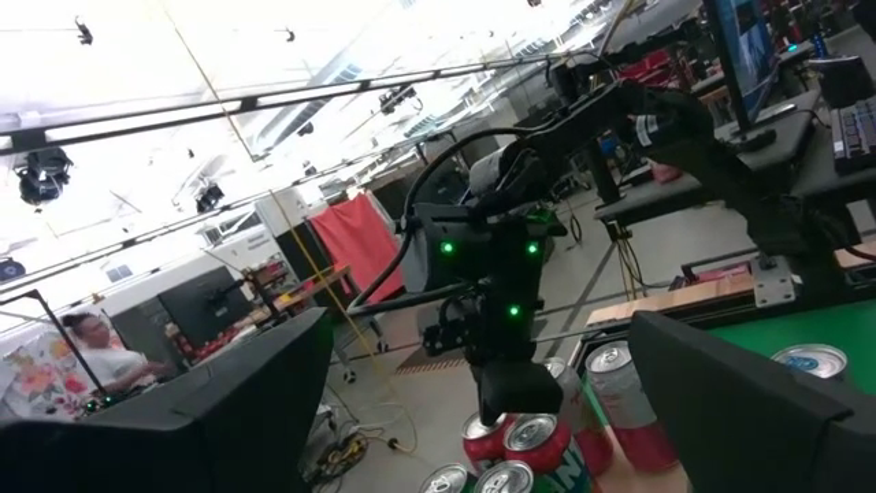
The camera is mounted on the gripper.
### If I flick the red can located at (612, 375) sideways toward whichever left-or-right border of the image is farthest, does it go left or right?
Left

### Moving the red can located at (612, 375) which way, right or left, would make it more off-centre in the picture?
Right

